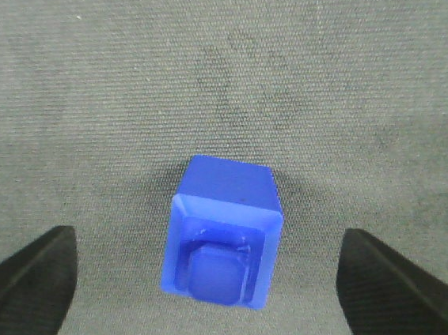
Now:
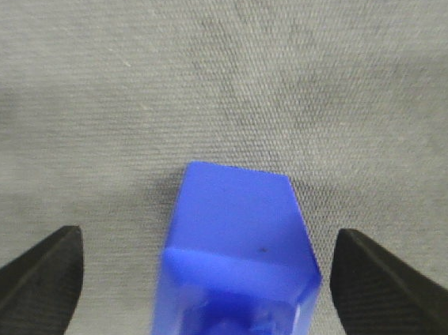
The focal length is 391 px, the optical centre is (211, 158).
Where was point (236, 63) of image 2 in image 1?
[229, 79]
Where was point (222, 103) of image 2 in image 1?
[218, 109]
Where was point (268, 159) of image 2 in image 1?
[254, 154]
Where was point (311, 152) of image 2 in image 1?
[286, 148]
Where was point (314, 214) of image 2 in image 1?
[291, 199]
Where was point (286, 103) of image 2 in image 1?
[267, 109]
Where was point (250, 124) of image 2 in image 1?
[240, 125]
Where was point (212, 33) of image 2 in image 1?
[211, 57]
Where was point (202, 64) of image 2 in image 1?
[203, 79]
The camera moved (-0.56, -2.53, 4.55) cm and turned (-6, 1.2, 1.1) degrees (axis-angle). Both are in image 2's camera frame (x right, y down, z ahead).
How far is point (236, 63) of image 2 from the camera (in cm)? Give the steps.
Match in image 1: (229, 79)
Lens distortion: small
Corrected for the turn = (229, 79) rotated by (6, -1.2, -1.1) degrees = (219, 35)
Shift in y = 35 - 63 = -28 px
Pixels from centre = 35 - 158 = -123 px
Depth = (focal length * move down - pixels from centre * move ahead) / shift = (391 * (-2.53) - (-123) * 4.55) / (-28) = (-989.23 - (-559.65)) / (-28) = -429.58 / (-28) = 15.3 cm
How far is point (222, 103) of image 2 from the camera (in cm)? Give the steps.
Match in image 1: (218, 109)
Lens distortion: small
Corrected for the turn = (218, 109) rotated by (6, -1.2, -1.1) degrees = (209, 67)
Shift in y = 67 - 103 = -36 px
Pixels from centre = 67 - 158 = -91 px
Depth = (focal length * move down - pixels from centre * move ahead) / shift = (391 * (-2.53) - (-91) * 4.55) / (-36) = (-989.23 - (-414.05)) / (-36) = -575.18 / (-36) = 16.0 cm
